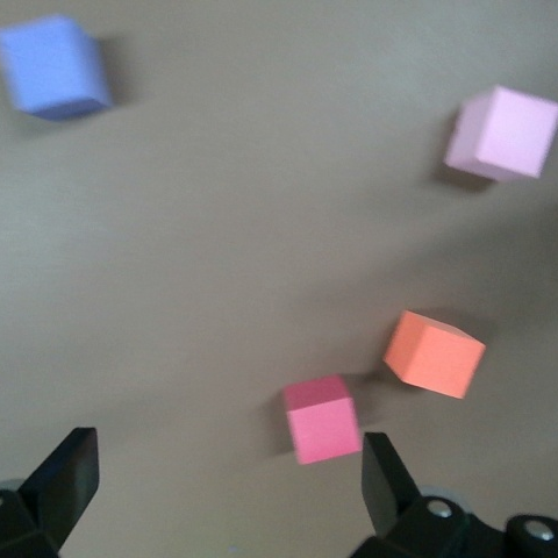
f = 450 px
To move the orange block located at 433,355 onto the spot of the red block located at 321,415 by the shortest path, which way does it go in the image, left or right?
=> left
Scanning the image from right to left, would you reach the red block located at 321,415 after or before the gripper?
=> before
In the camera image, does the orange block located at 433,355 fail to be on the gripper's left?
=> yes
